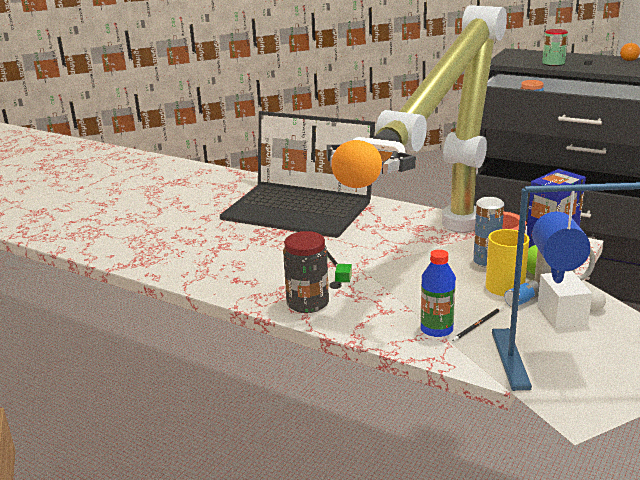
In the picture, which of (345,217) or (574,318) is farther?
(345,217)

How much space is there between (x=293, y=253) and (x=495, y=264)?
1.230 feet

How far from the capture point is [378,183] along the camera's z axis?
3828 millimetres

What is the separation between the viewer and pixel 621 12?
4213 mm

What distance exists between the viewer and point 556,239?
1153 mm

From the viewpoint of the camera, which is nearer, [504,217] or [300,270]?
[300,270]

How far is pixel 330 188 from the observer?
1.87 meters

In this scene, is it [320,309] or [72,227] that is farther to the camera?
[72,227]

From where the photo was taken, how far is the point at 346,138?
1.82 m

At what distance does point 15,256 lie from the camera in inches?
128.26

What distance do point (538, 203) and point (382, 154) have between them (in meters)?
0.40

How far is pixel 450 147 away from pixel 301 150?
0.41 m

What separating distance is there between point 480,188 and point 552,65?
1.545ft

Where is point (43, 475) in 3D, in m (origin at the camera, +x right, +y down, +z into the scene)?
(-0.744, 0.634, 2.073)

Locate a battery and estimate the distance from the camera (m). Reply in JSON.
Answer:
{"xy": [525, 293], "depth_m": 1.390}

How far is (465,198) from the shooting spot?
65.44 inches

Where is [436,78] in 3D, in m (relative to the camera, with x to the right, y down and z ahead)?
(0.220, -0.305, 1.452)

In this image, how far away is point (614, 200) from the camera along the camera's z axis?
243.4 cm

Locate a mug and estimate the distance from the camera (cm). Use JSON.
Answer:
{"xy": [504, 260], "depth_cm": 140.2}
